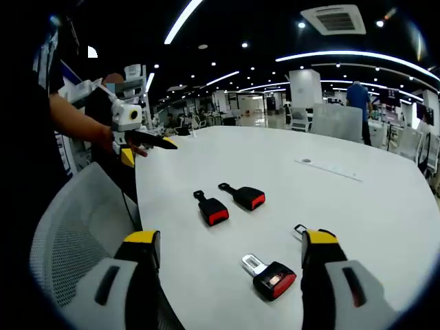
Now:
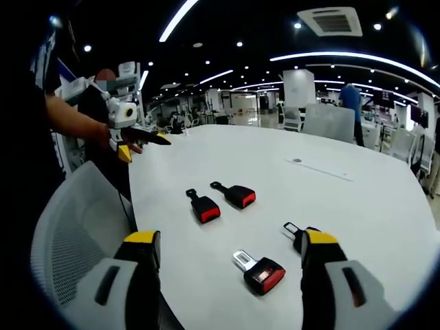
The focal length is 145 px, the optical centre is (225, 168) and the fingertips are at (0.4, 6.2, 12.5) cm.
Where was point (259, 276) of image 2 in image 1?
[269, 281]
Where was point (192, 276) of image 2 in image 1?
[199, 282]
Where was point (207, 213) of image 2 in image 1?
[215, 215]
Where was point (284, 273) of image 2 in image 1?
[295, 277]
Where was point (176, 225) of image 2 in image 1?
[183, 228]
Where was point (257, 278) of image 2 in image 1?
[267, 283]
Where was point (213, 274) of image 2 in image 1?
[221, 279]
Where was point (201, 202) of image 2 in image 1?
[208, 204]
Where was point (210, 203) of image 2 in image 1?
[218, 205]
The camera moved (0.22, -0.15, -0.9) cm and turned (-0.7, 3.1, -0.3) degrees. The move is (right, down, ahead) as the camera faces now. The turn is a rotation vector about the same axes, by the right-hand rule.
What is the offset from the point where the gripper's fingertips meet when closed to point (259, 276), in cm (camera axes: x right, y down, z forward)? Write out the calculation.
In image 1: (269, 281)
Lens distortion: too large to triangulate
Estimated depth ~ 15.5 cm
Right of the camera ~ 4.7 cm
Down from the camera ~ 14.8 cm
From the fingertips = (right, down, depth) - fingertips = (4.7, 14.8, 15.5) - (0.4, 6.2, 12.5) = (4.3, 8.6, 3.0) cm
Between the fingers? no
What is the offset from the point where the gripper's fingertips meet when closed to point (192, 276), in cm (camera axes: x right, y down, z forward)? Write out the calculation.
In image 1: (199, 282)
Lens distortion: too large to triangulate
Estimated depth ~ 18.3 cm
Right of the camera ~ -5.3 cm
Down from the camera ~ 17.6 cm
From the fingertips = (right, down, depth) - fingertips = (-5.3, 17.6, 18.3) - (0.4, 6.2, 12.5) = (-5.7, 11.4, 5.8) cm
Between the fingers? no
